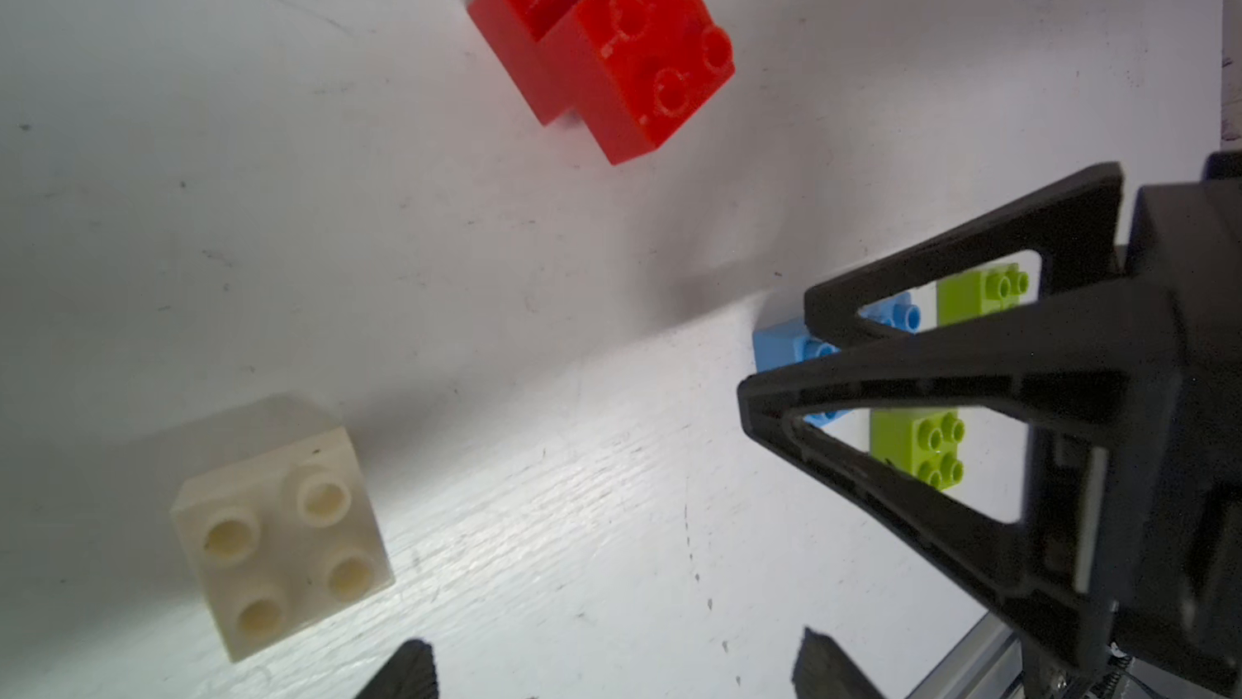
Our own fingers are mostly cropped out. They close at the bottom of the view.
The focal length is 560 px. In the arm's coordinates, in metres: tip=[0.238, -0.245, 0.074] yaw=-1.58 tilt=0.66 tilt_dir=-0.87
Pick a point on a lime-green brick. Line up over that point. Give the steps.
Lime-green brick: at (919, 435)
Going straight down, the gripper lands at: (502, 536)
Gap right in the picture: about 0.163 m
Gap up in the picture: about 0.012 m
Picture right, in the arm's axes = (cos(yaw), sin(yaw)) = (cos(-1.58), sin(-1.58)) = (-0.009, -1.000)
Picture up, in the arm's axes = (-sin(yaw), cos(yaw)) = (1.000, -0.009)
Move = gap right * picture right + gap up * picture up = 0.163 * (-0.009, -1.000) + 0.012 * (1.000, -0.009) = (0.011, -0.163) m
New position = tip + move = (0.238, -0.245) + (0.011, -0.163) = (0.249, -0.408) m
Distance to move = sqrt(0.011^2 + (-0.163)^2) = 0.163 m
Already lined up (within 0.02 m)? 0.163 >= 0.02, so no
